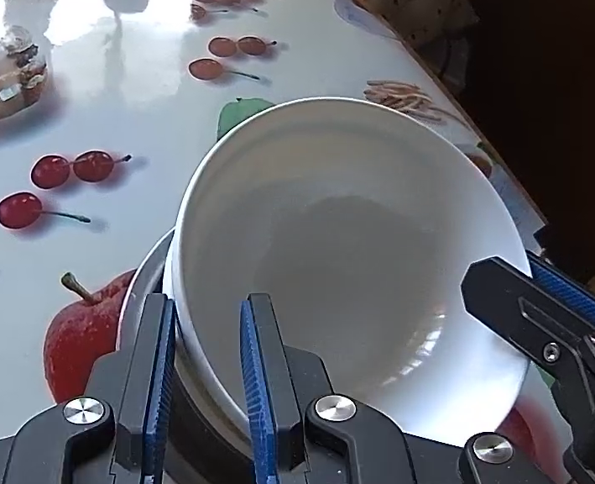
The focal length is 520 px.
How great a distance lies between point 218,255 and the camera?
0.460ft

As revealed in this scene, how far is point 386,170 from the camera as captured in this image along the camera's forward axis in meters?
0.16

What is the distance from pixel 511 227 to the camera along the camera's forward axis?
157 millimetres

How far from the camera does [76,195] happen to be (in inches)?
8.50

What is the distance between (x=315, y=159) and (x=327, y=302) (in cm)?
4.8

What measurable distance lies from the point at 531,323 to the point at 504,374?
0.062 ft

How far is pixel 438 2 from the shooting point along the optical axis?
568 millimetres

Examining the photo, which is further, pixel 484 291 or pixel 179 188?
pixel 179 188

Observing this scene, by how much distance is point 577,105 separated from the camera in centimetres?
85.8

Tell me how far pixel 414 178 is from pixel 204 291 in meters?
0.08

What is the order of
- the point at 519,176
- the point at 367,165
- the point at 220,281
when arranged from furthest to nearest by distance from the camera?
the point at 519,176 > the point at 367,165 > the point at 220,281

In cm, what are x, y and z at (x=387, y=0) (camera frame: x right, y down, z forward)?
(11.7, -28.3, 56.6)

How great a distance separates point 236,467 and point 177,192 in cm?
13.1

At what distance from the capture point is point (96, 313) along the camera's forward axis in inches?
7.65

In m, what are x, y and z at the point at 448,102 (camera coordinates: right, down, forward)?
(0.113, -0.098, 0.357)

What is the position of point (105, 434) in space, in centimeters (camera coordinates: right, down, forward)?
(-3.0, 3.2, 7.6)

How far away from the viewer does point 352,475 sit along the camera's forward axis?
0.07 m

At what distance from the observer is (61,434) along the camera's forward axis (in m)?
0.07

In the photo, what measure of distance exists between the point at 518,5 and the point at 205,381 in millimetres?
1014

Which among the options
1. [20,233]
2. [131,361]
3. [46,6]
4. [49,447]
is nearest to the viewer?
[49,447]

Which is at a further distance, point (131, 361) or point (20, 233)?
point (20, 233)

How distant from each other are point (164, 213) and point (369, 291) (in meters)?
0.10

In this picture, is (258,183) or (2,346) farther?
(2,346)
